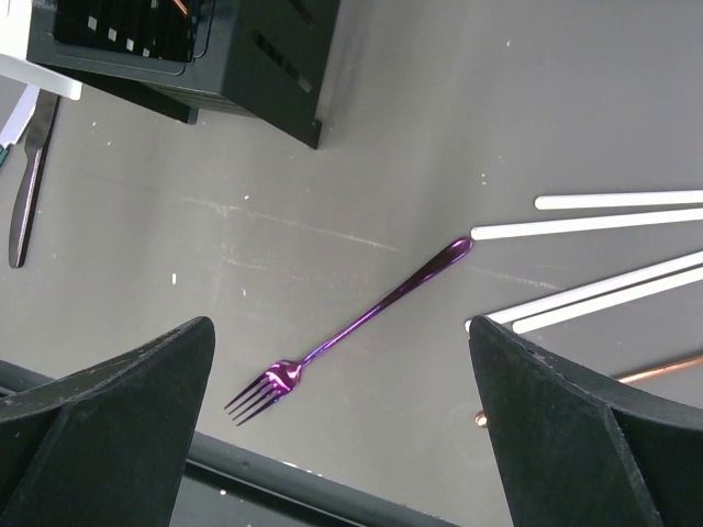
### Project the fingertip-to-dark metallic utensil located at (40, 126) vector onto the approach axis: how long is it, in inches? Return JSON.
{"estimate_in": 9.4}

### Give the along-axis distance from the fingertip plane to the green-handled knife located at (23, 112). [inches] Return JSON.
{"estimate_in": 9.9}

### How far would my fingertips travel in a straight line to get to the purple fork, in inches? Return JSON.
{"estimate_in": 7.6}

